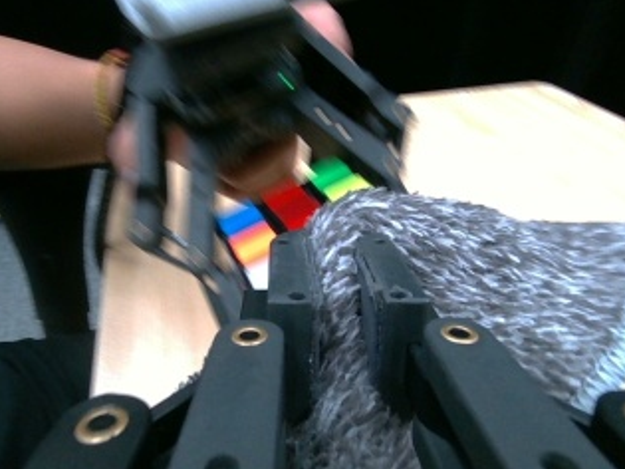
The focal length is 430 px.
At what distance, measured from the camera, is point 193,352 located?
10.12 inches

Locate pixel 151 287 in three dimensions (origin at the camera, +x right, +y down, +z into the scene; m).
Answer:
(-0.114, 0.037, 0.299)

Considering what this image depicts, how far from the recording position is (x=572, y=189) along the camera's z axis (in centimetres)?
41.5

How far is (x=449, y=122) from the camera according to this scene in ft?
1.73

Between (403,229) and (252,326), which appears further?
(403,229)

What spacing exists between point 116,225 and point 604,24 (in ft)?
4.77

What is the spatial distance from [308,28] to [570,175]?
369 millimetres

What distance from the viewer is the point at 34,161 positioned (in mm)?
303

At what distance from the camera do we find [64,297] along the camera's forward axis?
18.73 inches

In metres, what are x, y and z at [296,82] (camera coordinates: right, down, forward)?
(-0.006, -0.059, 0.166)

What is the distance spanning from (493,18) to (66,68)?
1.25m

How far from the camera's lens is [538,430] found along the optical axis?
0.05m

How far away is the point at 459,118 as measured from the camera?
21.05 inches

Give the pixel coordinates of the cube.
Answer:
(288, 205)

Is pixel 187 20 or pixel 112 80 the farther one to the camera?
pixel 112 80

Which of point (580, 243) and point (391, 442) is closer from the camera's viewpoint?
point (391, 442)

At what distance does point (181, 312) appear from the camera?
28.2 centimetres

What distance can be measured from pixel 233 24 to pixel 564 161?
43.7cm
